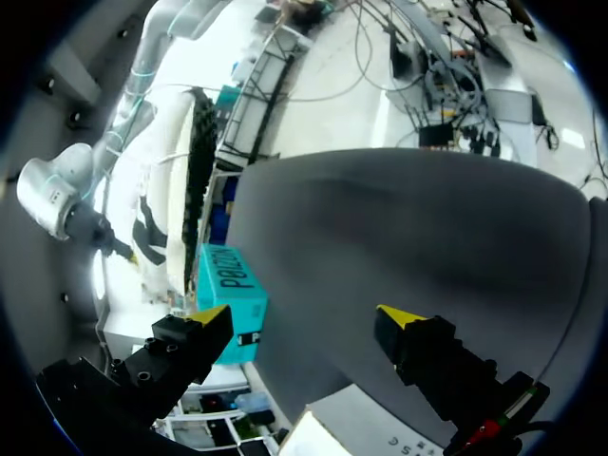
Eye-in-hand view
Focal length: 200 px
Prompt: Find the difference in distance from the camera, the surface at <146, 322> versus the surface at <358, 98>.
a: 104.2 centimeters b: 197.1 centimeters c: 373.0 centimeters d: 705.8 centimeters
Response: a

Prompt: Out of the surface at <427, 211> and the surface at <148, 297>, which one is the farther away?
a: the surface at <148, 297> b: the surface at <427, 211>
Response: a

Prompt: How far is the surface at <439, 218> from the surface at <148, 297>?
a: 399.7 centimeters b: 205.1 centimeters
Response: a

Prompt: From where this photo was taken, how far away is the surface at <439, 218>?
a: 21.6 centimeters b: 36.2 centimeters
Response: a

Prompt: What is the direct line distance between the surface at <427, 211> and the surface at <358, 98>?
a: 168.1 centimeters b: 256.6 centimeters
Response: a

